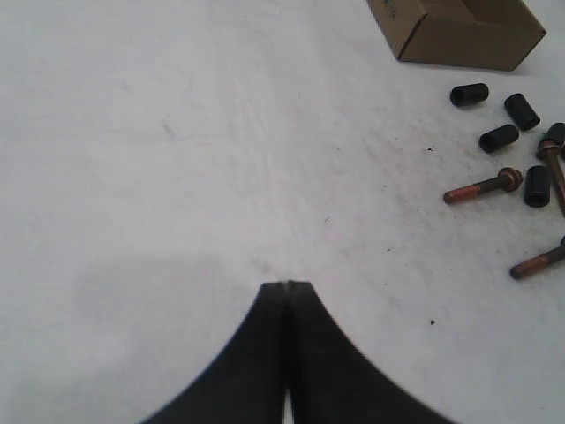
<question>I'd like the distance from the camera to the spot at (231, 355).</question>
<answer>approximately 81 millimetres</answer>
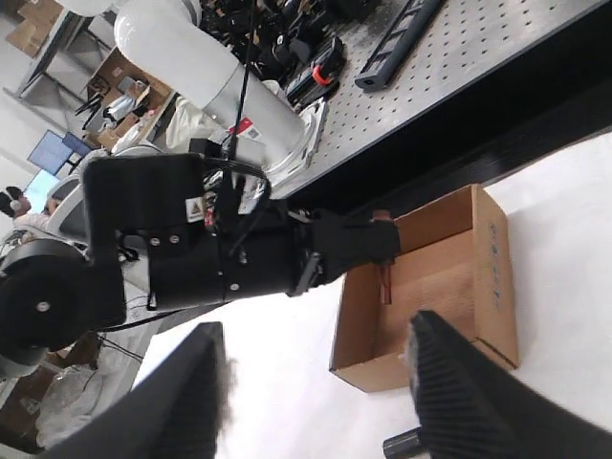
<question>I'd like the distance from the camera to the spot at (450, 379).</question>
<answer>approximately 87 millimetres</answer>
